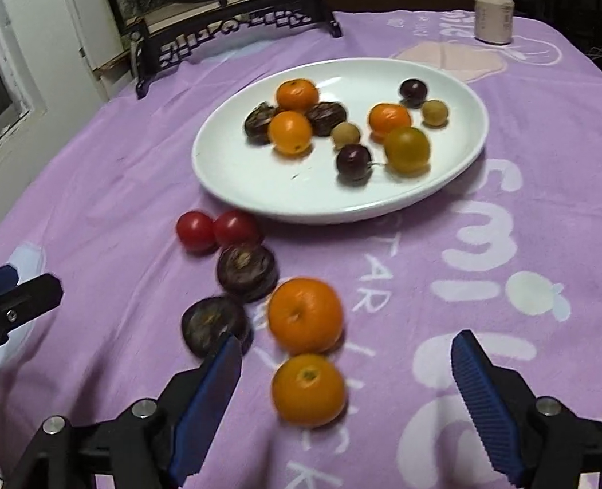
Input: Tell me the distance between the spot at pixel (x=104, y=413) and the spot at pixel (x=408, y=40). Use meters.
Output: About 0.602 meters.
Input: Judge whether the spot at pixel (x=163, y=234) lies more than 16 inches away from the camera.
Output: no
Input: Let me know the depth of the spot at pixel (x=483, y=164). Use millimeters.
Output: Somewhere near 253 millimeters.
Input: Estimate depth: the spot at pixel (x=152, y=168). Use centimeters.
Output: I'd estimate 35.5 centimeters.
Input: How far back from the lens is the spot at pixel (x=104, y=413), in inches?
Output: Close to 7.1 inches.
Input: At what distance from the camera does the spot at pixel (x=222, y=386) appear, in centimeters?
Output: Its depth is about 10.1 centimeters.
